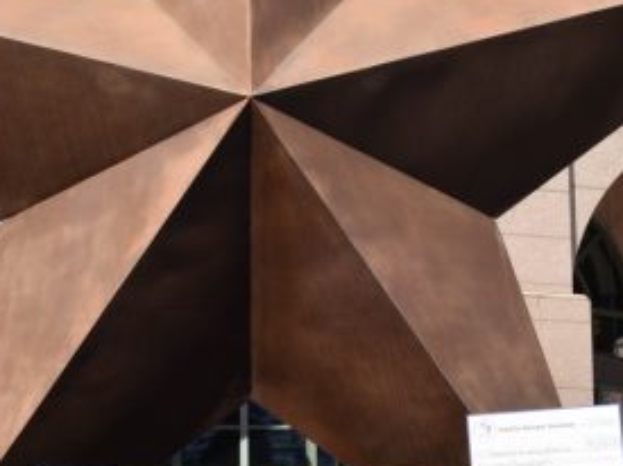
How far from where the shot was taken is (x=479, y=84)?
49.9ft

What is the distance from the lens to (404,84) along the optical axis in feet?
48.9

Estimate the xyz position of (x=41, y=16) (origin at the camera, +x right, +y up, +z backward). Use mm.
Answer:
(-1861, 1493, -15109)

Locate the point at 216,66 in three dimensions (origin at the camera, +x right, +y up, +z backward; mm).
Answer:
(-643, 1126, -14767)

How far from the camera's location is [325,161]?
15.0 metres

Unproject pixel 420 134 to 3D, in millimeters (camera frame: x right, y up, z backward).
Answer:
(768, 695, -15333)

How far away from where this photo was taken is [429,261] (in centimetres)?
1529

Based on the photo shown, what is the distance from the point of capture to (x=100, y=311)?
48.4 ft

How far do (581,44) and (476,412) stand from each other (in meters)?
2.70

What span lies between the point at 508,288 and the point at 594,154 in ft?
40.9

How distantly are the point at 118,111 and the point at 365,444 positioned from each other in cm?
321

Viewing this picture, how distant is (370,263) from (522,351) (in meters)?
1.47

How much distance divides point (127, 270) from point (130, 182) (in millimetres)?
727

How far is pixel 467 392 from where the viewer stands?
15051 millimetres

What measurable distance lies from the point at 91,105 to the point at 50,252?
117 centimetres

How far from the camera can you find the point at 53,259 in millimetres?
15339

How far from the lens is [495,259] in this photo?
15869mm

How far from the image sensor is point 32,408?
1485cm
